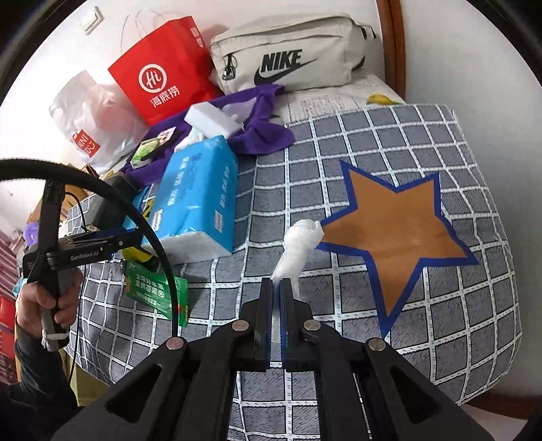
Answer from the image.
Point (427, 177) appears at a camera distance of 19.6 cm.
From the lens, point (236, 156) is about 30.0 cm away.
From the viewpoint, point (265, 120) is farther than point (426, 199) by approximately 11.3 cm.
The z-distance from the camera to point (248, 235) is 21.6 cm.
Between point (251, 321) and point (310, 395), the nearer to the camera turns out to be point (251, 321).
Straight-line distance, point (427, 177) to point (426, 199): 3.7 cm.
